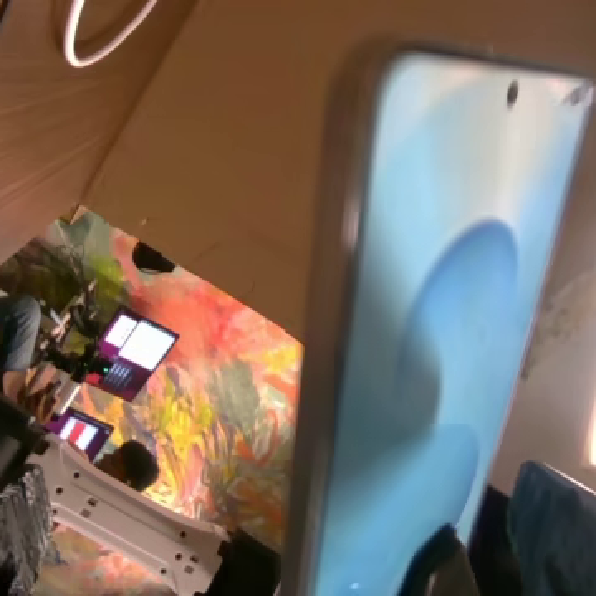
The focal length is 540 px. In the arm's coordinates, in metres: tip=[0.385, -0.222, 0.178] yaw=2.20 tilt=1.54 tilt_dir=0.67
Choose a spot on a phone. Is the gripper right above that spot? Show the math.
Phone: at (456, 124)
Going straight down, the gripper lands at: (277, 489)
Error right in the picture ≈ 0.066 m
Error up in the picture ≈ -0.008 m (as if seen from straight overhead; perspective puts the point's pixel above the landing spot)
Picture right, in the arm's axes = (cos(yaw), sin(yaw)) = (cos(2.20), sin(2.20)) = (-0.589, 0.808)
Picture up, in the arm's axes = (-sin(yaw), cos(yaw)) = (-0.808, -0.589)
Move = error right * picture right + error up * picture up = 0.066 * (-0.589, 0.808) + (-0.008) * (-0.808, -0.589) = (-0.032, 0.058) m
New position = tip + move = (0.385, -0.222) + (-0.032, 0.058) = (0.353, -0.164) m
Length of the move = sqrt((-0.032)^2 + 0.058^2) = 0.066 m
Lined up (within 0.02 m)? 0.066 >= 0.02, so no
